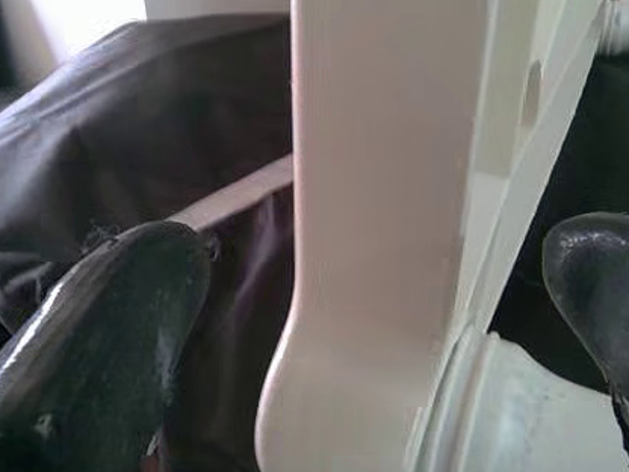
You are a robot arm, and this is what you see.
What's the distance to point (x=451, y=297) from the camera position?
4.6 inches
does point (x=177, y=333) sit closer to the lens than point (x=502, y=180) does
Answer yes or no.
Yes
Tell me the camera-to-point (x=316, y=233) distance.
4.8 inches
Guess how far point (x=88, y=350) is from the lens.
2.6 inches
